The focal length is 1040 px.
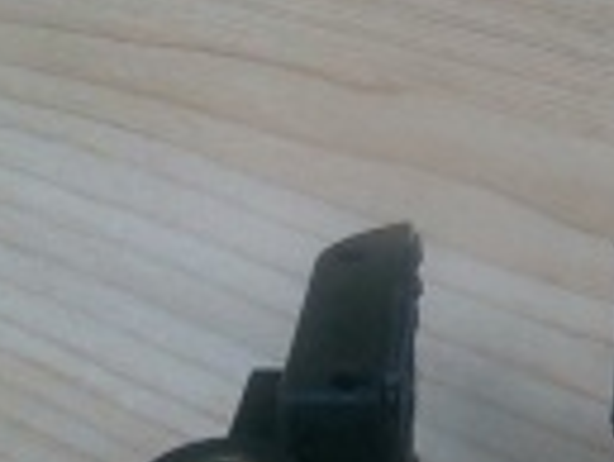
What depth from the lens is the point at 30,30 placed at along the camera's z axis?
204 millimetres

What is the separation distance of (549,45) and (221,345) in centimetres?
8.3

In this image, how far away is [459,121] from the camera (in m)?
0.179

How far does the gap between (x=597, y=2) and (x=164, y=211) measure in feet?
0.297

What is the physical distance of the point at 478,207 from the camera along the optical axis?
0.167 m

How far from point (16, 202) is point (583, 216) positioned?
93mm

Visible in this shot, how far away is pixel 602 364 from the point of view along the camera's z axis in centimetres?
14.7

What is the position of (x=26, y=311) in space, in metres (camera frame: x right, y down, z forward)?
(-0.043, 0.013, 0.164)

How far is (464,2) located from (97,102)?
7.1 centimetres

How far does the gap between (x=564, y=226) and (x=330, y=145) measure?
0.139 ft

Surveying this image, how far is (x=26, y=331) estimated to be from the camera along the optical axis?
162mm

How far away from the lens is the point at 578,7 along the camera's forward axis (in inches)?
7.62

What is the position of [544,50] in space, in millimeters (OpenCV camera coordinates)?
(44, -33, 187)

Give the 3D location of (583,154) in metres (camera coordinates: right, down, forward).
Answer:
(0.047, -0.013, 0.171)

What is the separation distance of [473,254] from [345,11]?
0.202 feet

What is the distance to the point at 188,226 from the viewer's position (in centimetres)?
17.1

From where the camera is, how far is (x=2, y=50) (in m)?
0.201

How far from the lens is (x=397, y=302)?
3.49 inches
